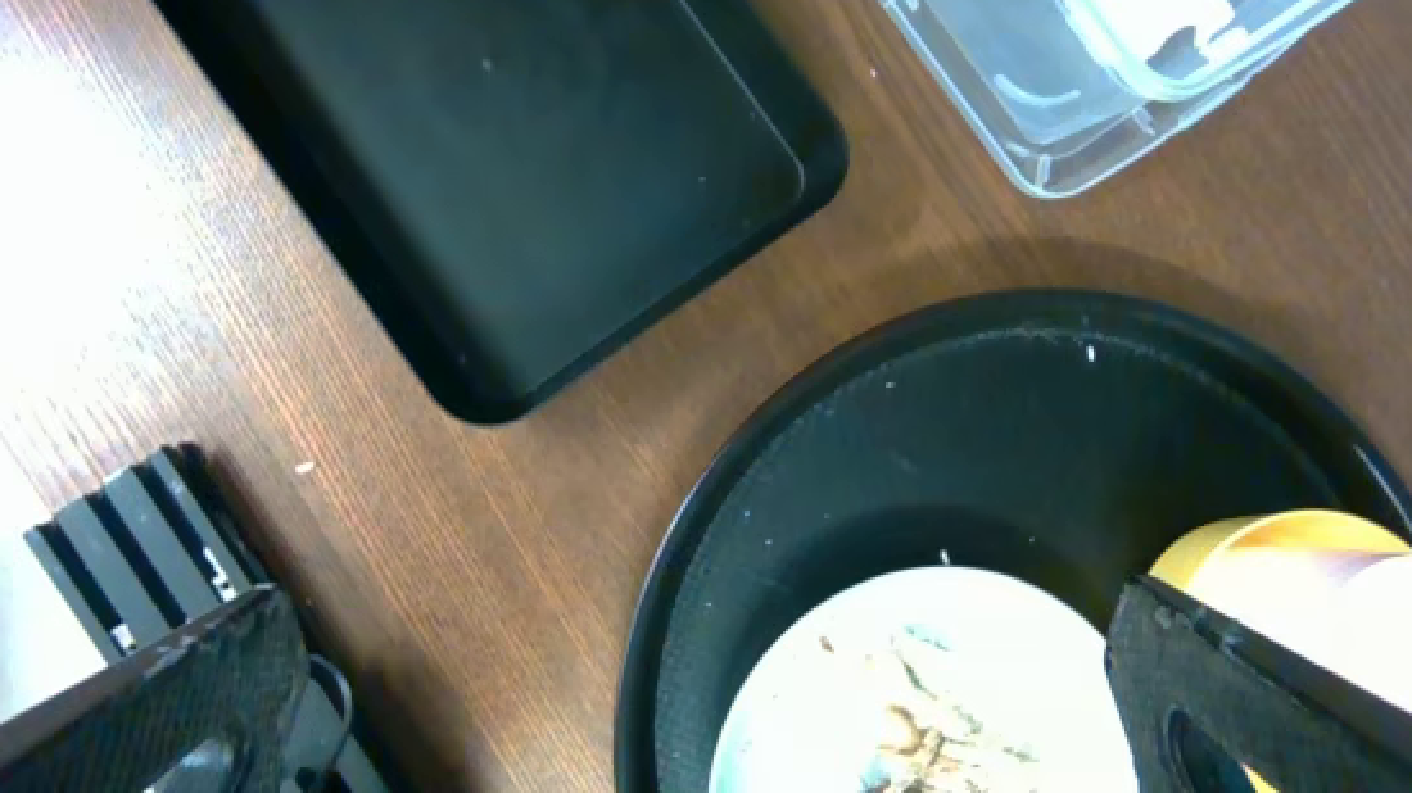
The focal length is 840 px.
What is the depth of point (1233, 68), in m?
0.291
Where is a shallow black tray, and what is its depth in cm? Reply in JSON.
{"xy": [1033, 429], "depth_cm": 36.6}
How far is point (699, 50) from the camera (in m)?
0.365
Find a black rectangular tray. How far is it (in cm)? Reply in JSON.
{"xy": [537, 121], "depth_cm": 35.7}
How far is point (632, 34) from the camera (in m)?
0.363
